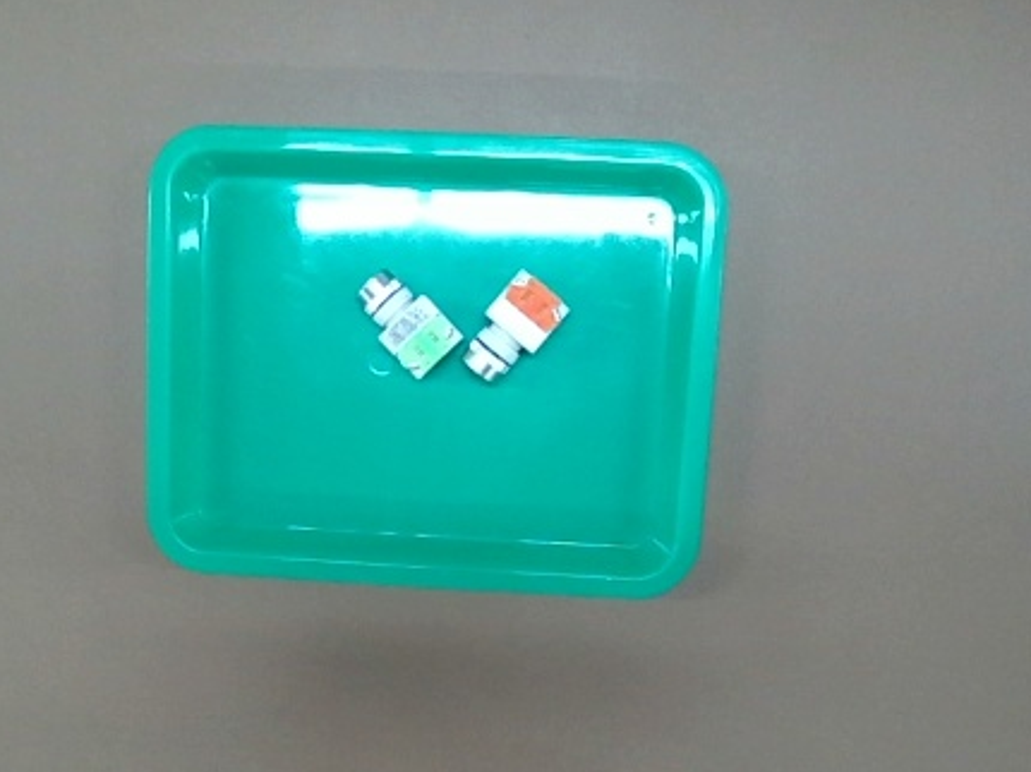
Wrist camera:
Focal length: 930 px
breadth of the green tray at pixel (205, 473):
33 centimetres.
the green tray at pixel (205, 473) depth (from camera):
58 centimetres.
